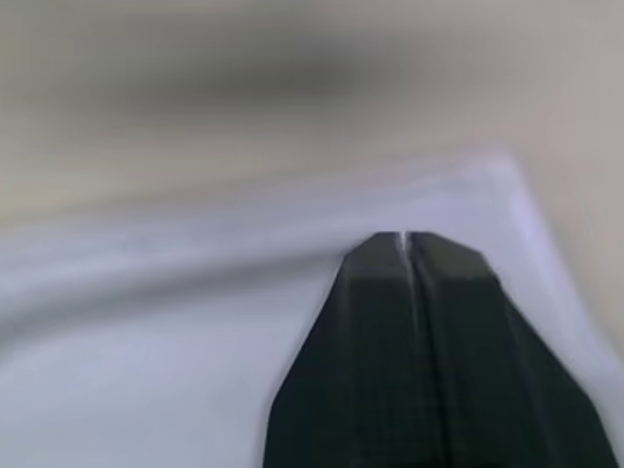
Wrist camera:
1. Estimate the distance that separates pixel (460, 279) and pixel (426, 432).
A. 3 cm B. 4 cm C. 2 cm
C
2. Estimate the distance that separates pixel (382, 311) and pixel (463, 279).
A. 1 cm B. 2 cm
A
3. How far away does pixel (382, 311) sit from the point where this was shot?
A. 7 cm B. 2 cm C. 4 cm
A
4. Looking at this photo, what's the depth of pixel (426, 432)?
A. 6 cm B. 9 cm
A
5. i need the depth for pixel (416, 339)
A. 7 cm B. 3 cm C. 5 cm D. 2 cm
A
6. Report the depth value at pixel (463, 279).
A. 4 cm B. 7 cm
B
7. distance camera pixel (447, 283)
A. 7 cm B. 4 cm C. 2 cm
A
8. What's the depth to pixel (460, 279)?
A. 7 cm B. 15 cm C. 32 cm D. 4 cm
A
